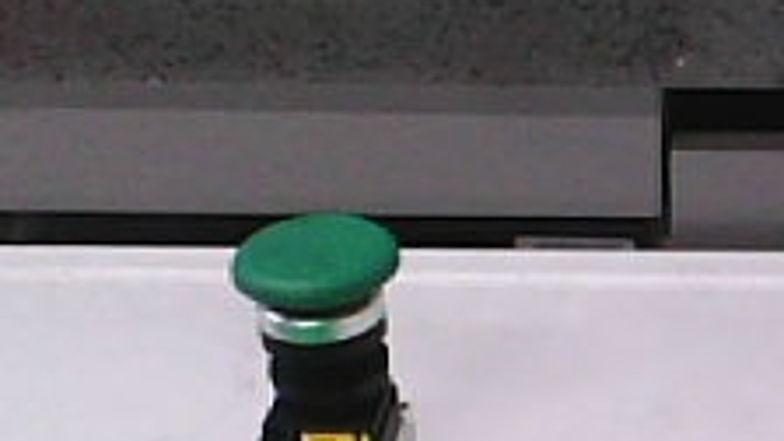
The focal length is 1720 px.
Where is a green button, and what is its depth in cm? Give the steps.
Pixel: (313, 267)
Edge pixels: (236, 264), (397, 264)
Size in pixels = 397 - 236 = 161 px
Real size ≈ 3.6 cm
Distance = focal length · real size / size in pixels = 1720 · 3.6 / 161 = 38.5 cm
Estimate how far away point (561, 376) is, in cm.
49.0
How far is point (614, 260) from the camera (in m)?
0.548
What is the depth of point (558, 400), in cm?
47.9
